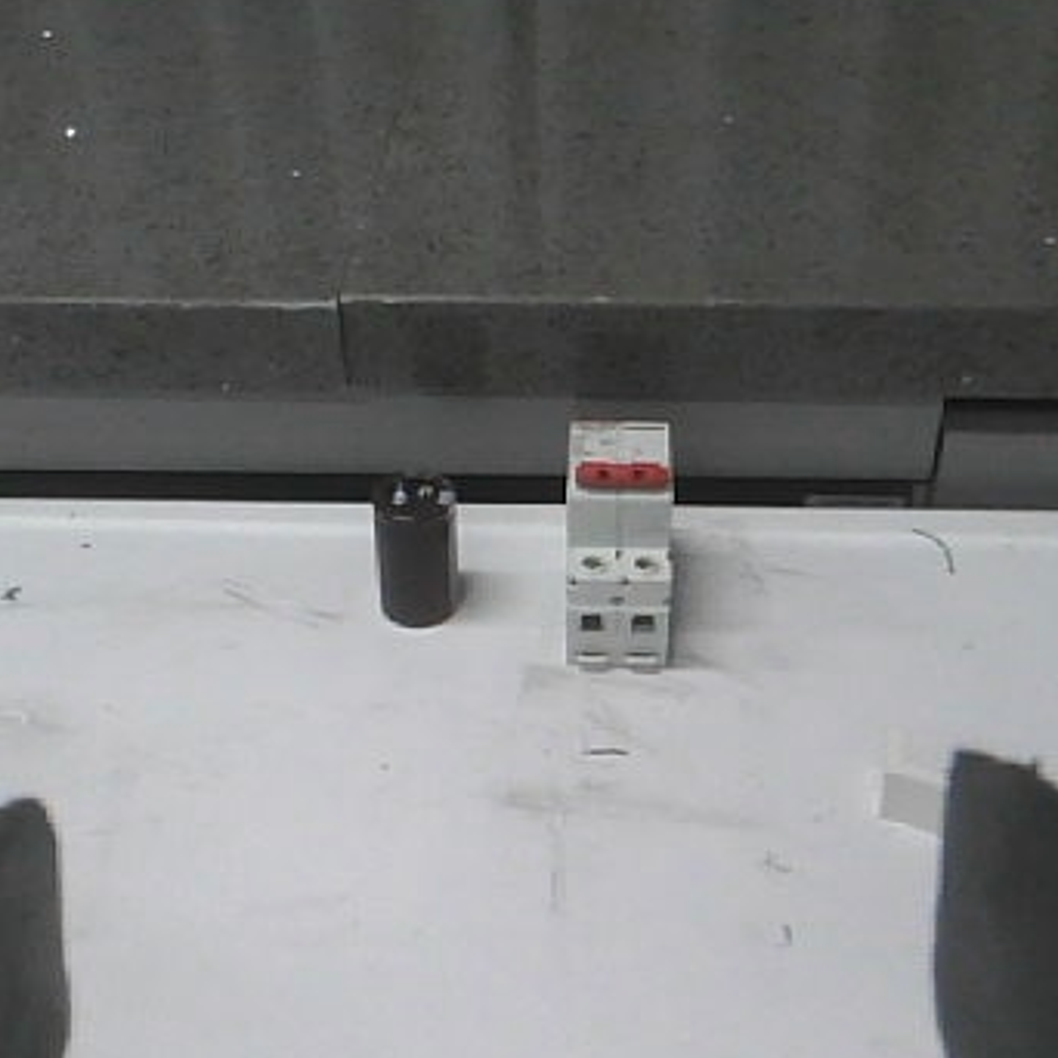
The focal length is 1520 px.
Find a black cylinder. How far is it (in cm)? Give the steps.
Location: (412, 502)
Edge pixels: (414, 477), (414, 626)
Span in pixels = 626 - 477 = 149 px
Actual span ≈ 5.6 cm
Distance from the camera = focal length · actual span / span in pixels = 1520 · 5.6 / 149 = 57.1 cm
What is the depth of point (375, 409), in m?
0.595
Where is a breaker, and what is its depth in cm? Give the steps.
Location: (620, 462)
Edge pixels: (620, 422), (620, 663)
Span in pixels = 663 - 422 = 241 px
Actual span ≈ 8.3 cm
Distance from the camera = focal length · actual span / span in pixels = 1520 · 8.3 / 241 = 52.3 cm
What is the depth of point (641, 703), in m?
0.517
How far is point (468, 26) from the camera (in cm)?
76.6
